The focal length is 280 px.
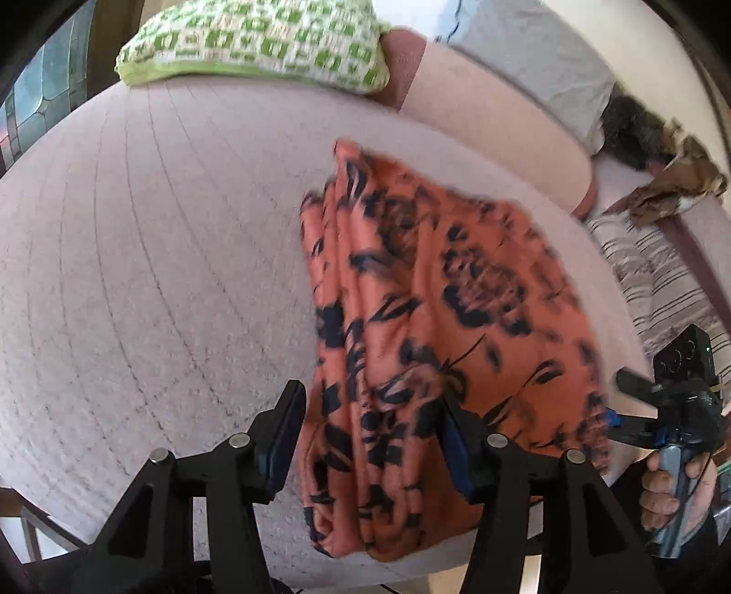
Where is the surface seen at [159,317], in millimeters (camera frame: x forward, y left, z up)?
(120, 108, -9)

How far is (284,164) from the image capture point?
23.1 cm

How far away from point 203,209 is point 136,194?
2.67 inches

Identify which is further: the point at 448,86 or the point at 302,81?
the point at 448,86

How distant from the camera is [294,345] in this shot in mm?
142

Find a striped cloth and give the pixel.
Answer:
[655, 279]

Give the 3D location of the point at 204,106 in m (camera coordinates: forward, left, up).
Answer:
(0.256, 0.204, 0.248)

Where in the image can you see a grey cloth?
[526, 59]

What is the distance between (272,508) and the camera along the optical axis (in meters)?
0.092

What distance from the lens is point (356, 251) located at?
5.29 inches

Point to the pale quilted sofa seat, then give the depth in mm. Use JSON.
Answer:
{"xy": [136, 274], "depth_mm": 126}

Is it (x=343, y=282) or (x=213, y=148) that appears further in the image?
(x=213, y=148)

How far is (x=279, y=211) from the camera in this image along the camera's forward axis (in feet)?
0.638

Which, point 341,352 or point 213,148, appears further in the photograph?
point 213,148

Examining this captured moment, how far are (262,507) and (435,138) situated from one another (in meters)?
0.590

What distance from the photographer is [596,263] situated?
0.526 metres

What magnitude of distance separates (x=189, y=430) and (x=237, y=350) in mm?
47

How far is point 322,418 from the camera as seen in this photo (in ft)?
0.358

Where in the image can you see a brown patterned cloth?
[678,183]

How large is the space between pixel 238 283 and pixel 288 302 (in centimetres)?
3.1

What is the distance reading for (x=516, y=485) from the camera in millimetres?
51
